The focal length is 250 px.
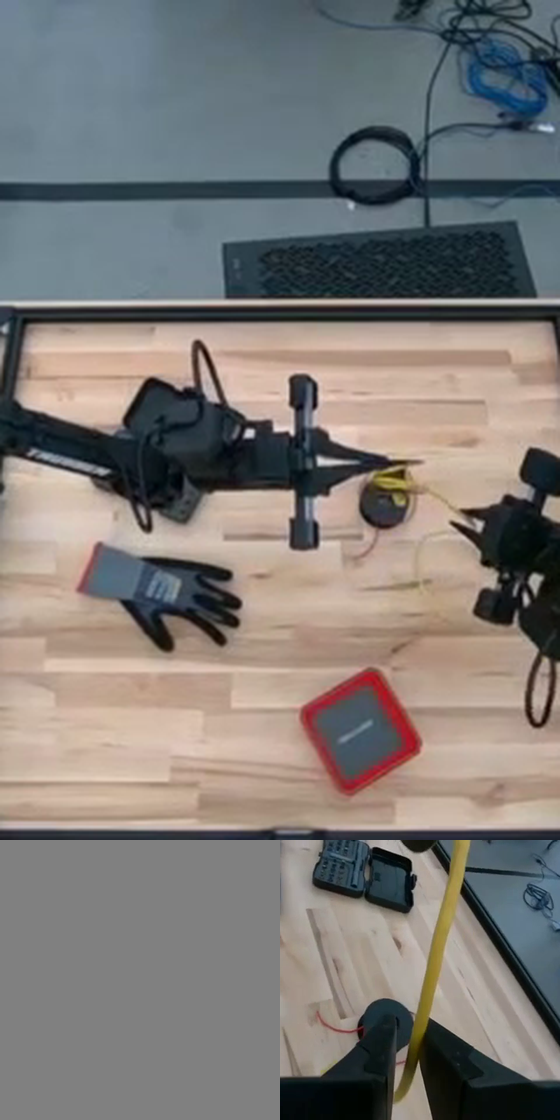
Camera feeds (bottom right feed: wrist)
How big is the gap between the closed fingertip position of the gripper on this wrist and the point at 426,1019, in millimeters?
16

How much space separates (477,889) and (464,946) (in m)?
1.942

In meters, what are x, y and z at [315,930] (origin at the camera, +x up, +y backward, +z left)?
(0.076, -0.370, 0.160)

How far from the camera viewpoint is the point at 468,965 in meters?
0.482

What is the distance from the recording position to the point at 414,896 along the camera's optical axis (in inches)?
20.53

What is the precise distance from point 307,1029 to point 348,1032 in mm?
51

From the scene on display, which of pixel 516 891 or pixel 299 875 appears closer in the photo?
pixel 299 875

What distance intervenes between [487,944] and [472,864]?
7.249 feet

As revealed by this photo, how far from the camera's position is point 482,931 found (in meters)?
0.558

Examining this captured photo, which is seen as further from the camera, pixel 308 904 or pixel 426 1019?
pixel 308 904

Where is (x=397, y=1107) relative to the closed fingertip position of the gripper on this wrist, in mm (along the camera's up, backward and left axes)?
(-130, -184, 22)

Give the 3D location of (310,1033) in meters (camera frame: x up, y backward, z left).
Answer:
(-0.066, -0.290, 0.133)

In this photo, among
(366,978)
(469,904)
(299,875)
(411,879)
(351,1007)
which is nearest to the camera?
(351,1007)

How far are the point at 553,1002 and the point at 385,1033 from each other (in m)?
2.046

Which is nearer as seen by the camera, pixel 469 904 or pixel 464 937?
pixel 464 937

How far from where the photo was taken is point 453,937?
0.506 m

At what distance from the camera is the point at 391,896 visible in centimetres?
48.1

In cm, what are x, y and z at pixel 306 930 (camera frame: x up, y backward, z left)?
(7.7, -36.3, 17.2)

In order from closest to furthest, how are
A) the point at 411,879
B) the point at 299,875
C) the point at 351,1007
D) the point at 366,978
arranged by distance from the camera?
the point at 351,1007 < the point at 366,978 < the point at 299,875 < the point at 411,879

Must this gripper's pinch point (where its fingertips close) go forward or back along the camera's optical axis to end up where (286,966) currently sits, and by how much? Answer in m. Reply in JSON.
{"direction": "forward", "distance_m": 0.210}

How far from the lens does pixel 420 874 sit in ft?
1.875

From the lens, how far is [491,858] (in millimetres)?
2715

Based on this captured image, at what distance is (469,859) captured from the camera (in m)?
2.505

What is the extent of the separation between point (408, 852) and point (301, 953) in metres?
0.397

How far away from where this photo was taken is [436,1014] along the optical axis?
39.1 centimetres

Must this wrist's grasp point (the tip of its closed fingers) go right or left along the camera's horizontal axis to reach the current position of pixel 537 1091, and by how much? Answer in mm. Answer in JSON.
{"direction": "right", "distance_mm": 23}

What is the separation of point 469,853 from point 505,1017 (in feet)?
8.213
